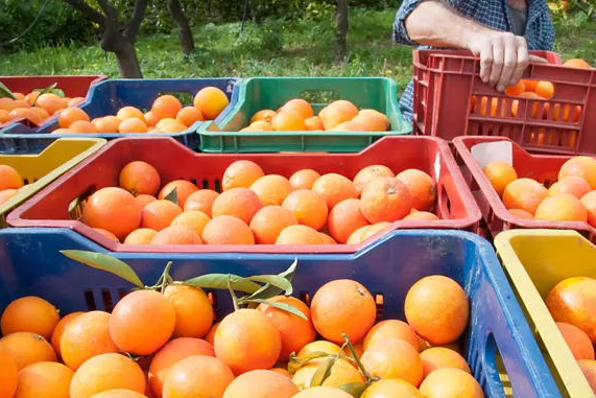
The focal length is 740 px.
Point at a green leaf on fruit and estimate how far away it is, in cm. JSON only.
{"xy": [105, 264], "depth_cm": 71.5}
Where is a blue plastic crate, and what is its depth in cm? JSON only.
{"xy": [111, 106], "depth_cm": 149.2}
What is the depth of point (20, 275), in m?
0.766
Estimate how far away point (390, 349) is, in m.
0.675
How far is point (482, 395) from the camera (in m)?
0.653
